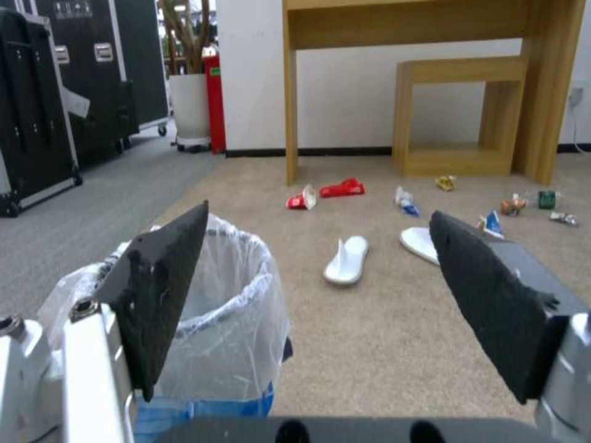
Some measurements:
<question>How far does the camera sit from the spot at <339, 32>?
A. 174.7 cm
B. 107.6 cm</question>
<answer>A. 174.7 cm</answer>
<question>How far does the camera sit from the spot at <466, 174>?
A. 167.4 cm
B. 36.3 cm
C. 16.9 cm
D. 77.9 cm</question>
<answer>A. 167.4 cm</answer>
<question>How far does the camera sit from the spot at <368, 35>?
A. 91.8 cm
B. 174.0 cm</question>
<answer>B. 174.0 cm</answer>
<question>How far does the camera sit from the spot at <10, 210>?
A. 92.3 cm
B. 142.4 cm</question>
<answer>B. 142.4 cm</answer>
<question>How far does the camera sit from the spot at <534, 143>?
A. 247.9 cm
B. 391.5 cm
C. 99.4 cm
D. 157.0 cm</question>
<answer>D. 157.0 cm</answer>
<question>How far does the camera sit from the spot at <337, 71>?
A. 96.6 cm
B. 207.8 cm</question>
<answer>B. 207.8 cm</answer>
